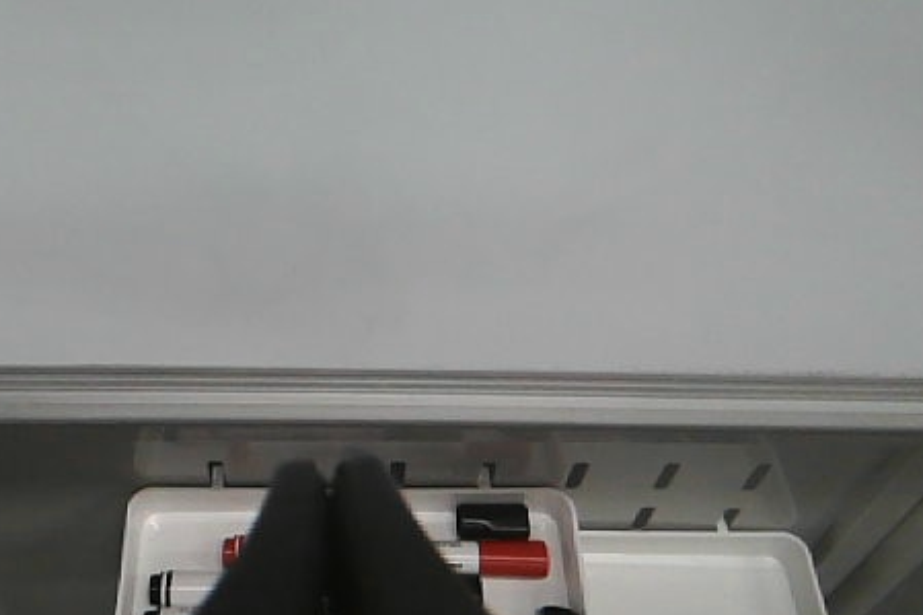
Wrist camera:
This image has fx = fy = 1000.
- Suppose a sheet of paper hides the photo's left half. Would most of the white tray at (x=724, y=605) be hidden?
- no
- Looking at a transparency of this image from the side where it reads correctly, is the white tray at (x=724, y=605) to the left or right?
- right
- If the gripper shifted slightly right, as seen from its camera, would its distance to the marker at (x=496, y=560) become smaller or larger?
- smaller
